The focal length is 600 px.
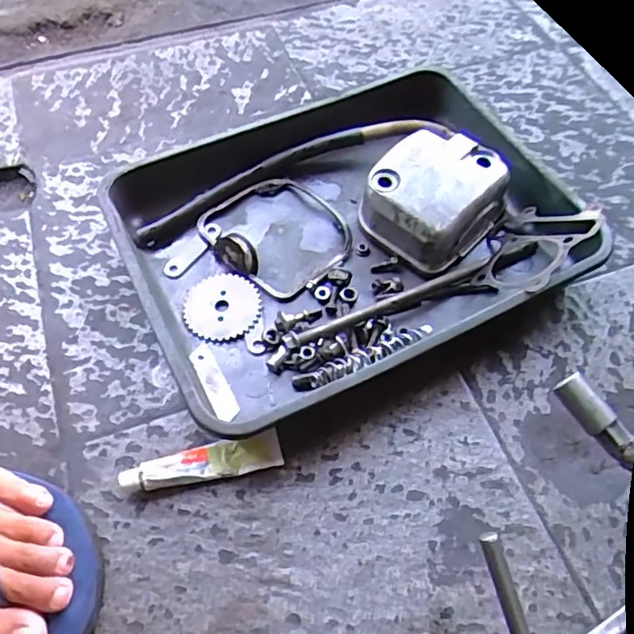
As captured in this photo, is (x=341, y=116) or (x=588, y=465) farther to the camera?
(x=341, y=116)

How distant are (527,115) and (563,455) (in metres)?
0.37

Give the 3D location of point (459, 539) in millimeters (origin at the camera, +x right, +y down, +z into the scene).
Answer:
(96, 149, 402)

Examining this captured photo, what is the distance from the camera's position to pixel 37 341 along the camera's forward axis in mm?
487

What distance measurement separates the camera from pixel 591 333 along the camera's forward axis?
1.588 feet

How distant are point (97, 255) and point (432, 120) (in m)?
0.32

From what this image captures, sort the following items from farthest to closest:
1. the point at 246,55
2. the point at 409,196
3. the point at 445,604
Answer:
1. the point at 246,55
2. the point at 409,196
3. the point at 445,604

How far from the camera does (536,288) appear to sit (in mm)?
447

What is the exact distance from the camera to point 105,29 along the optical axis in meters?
0.81

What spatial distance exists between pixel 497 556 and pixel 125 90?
23.69 inches

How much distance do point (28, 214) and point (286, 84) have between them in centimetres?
30.4

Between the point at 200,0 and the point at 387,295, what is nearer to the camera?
the point at 387,295

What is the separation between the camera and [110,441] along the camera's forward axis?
44.0 centimetres

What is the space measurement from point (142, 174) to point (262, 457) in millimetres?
272

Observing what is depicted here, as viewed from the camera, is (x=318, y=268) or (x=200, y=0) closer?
(x=318, y=268)

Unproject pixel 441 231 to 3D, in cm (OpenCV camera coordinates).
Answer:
(10.1, -6.9, 48.2)

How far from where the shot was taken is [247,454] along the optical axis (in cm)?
43.1

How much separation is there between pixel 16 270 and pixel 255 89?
0.31m

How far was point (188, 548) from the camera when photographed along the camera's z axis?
399 mm

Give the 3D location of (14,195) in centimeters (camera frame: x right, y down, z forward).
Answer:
(-29.5, -11.9, 58.6)

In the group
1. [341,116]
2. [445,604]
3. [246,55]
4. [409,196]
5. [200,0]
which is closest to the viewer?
[445,604]

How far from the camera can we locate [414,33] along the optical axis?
2.343 ft

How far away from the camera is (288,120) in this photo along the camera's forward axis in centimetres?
55.7
